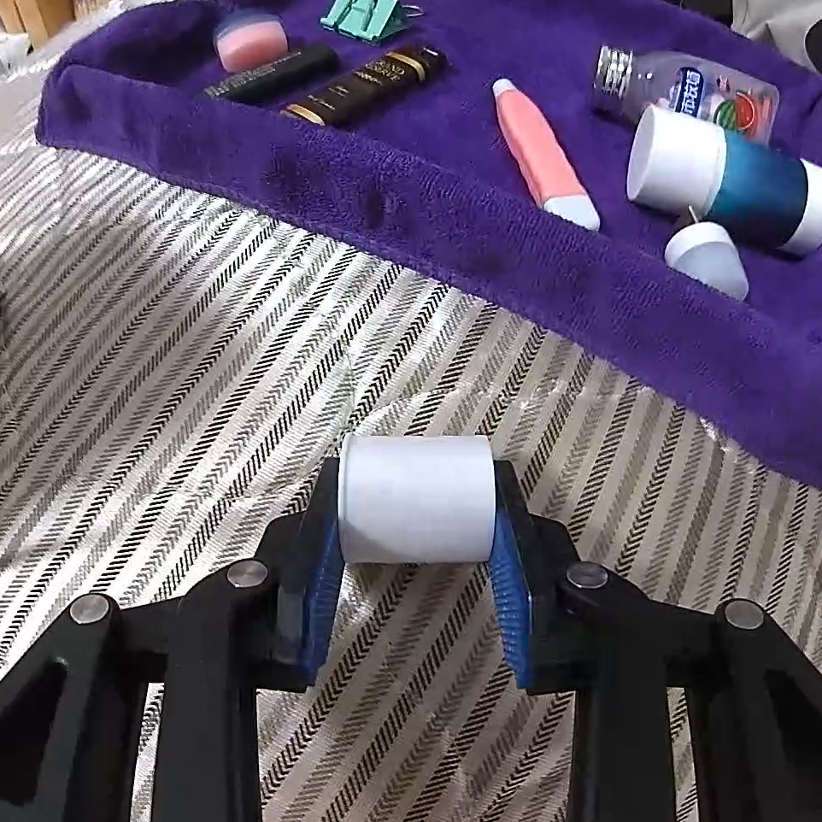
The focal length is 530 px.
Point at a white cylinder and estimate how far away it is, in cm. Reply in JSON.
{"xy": [413, 498], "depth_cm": 10.1}
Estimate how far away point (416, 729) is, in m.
0.095
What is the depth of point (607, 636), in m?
0.062
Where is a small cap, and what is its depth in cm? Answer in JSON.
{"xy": [679, 151], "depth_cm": 14.6}
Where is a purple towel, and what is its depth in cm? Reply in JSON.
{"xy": [798, 371], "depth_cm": 10.5}
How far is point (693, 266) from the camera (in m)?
0.139
